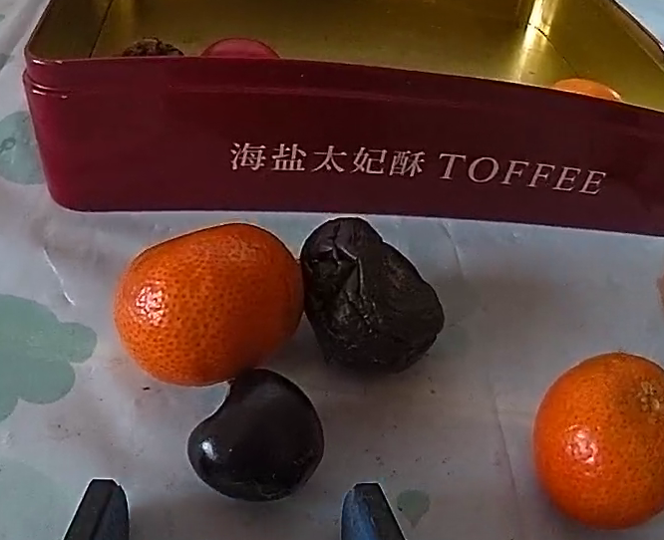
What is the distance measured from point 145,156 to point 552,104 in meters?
0.118

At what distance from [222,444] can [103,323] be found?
56mm

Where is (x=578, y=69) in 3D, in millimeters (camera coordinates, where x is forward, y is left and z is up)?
(292, -131, 106)

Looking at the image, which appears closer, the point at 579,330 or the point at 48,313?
the point at 48,313

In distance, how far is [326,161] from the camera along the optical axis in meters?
0.175

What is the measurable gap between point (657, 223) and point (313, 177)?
132mm

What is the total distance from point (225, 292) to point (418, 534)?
0.067 meters

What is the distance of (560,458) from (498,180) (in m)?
0.093

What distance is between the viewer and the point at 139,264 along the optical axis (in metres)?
0.125

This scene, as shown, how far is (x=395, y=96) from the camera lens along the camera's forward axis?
0.530 ft

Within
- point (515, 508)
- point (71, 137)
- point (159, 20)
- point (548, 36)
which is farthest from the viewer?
point (548, 36)

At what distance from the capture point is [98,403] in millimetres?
134

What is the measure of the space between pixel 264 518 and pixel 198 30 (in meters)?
0.221

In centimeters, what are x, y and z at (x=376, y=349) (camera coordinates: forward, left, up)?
(13.4, -1.0, -1.7)

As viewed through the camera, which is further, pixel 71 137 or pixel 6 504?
pixel 71 137

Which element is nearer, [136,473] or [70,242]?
[136,473]

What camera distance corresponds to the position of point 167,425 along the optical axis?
13.3 centimetres

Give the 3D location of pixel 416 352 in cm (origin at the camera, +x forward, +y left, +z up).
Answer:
(14.0, -2.0, -1.9)

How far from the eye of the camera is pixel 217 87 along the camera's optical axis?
153 millimetres

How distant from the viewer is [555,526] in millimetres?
131

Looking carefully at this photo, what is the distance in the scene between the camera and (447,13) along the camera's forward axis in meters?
0.315

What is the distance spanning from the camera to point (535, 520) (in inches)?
5.16

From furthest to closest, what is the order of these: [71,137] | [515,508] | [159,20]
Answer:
[159,20], [71,137], [515,508]
